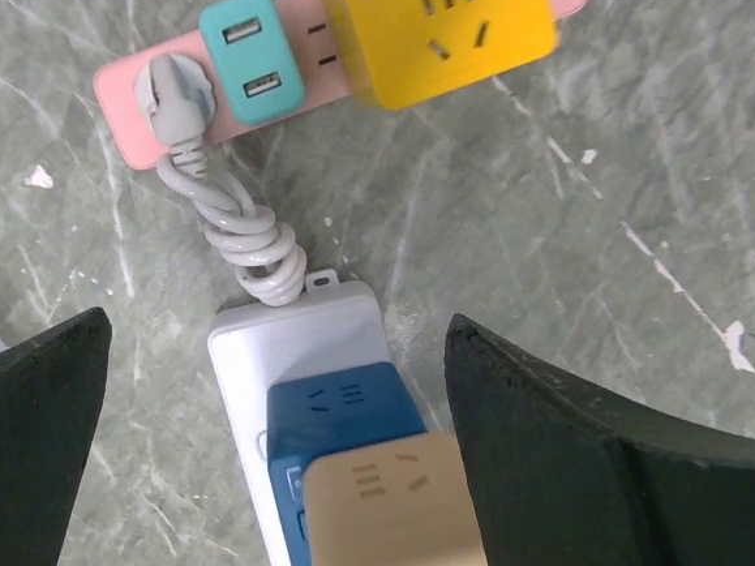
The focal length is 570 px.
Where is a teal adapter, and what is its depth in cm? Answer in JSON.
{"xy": [245, 38], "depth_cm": 18.2}
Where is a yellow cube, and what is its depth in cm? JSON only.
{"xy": [437, 5], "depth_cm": 16.9}
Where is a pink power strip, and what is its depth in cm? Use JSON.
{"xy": [299, 5], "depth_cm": 22.4}
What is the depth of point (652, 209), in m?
0.273
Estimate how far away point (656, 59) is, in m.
0.258
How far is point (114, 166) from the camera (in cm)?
26.2
